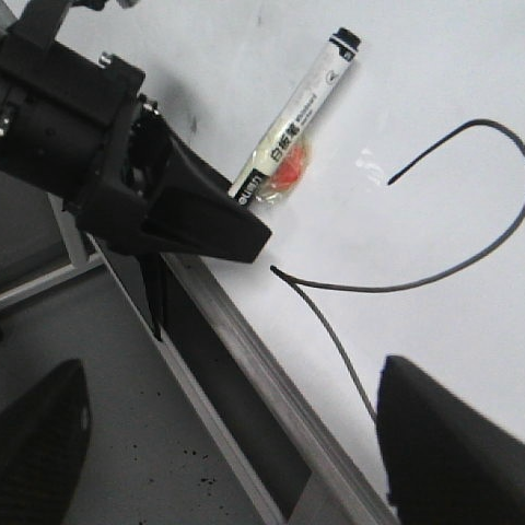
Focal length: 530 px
Input: Give the end-effector-frame move to the marker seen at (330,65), all three parts. Roughly is fine.
Output: 47mm right; 64mm up; 180mm forward
Input: Which way, and how far, should the hand shift sideways to be centered on the whiteboard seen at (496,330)? Roughly is fine.
Output: 108mm right
Input: Would a 40mm advance of the TCP along its approach vector fall short of the whiteboard? Write 1 for yes and 0 for no.
Output: 1
